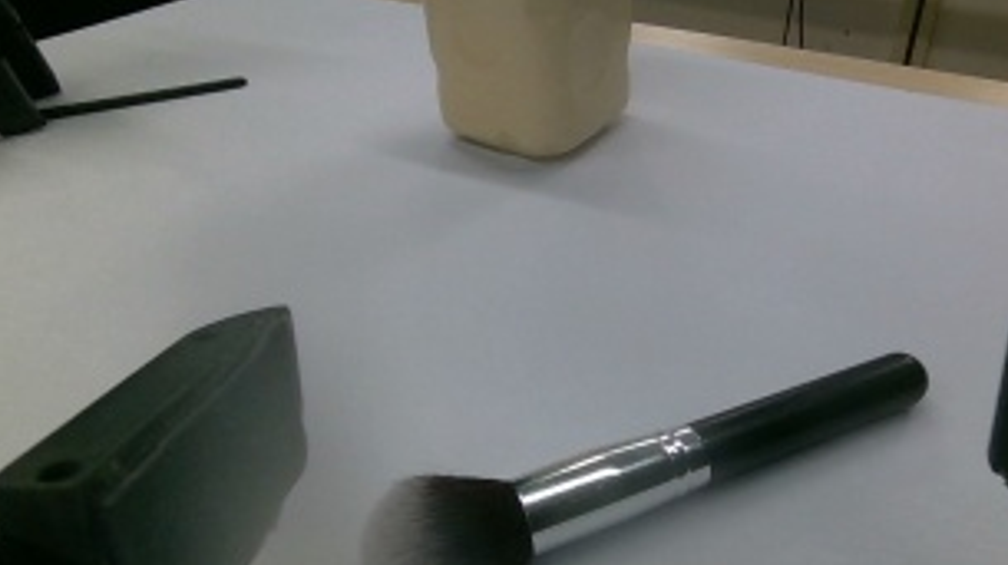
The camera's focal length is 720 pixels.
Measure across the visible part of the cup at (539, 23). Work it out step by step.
True span: about 9.6 cm
Edges: (427, 23), (629, 23)
Apparent span = 629 - 427 = 202 px
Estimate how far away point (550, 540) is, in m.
0.17
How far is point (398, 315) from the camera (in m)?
0.26
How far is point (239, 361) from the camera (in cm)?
7.5
